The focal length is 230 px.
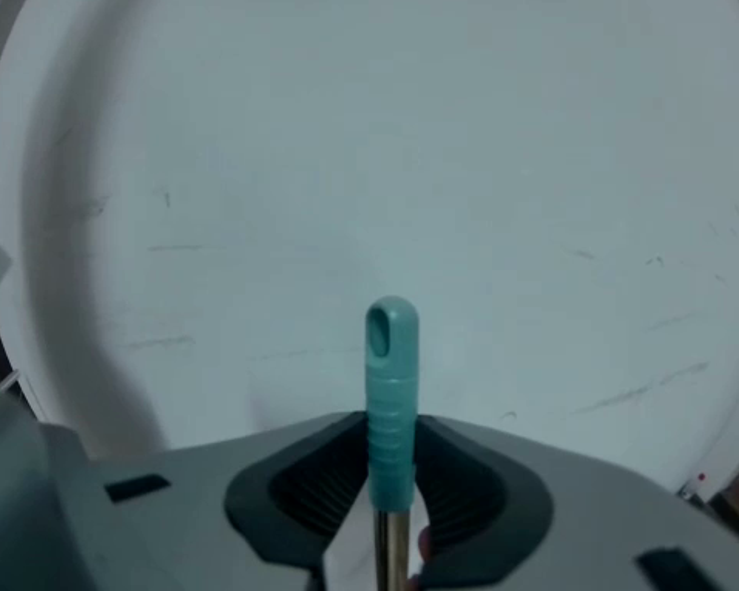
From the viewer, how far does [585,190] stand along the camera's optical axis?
0.093m

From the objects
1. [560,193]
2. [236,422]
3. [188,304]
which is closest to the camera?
[560,193]

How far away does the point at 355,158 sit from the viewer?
10.1 cm

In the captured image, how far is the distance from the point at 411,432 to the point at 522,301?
0.092 m

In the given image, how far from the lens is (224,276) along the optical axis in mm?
123

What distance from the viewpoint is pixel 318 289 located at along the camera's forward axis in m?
0.121

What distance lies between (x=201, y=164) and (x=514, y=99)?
0.171 meters

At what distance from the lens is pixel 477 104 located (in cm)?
8.8

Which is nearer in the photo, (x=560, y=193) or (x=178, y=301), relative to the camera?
(x=560, y=193)

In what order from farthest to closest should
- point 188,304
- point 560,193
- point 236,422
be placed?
point 236,422 > point 188,304 > point 560,193

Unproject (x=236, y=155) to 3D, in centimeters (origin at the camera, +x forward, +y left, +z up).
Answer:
(10.4, 7.0, 7.2)

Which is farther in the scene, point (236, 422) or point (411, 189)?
point (236, 422)

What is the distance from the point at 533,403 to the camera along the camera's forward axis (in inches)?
5.24

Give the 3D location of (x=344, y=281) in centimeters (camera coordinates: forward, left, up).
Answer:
(11.8, 1.3, 0.7)

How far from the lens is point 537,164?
3.68 inches

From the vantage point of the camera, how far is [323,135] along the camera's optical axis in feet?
0.325

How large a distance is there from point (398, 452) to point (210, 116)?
0.200 m

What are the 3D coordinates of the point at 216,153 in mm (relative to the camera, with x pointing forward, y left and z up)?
(104, 84, 75)

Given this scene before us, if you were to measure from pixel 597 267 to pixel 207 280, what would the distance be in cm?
23.6

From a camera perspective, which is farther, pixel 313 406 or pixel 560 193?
pixel 313 406

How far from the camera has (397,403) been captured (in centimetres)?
9.6

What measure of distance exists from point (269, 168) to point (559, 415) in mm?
256

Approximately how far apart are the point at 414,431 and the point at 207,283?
137 millimetres
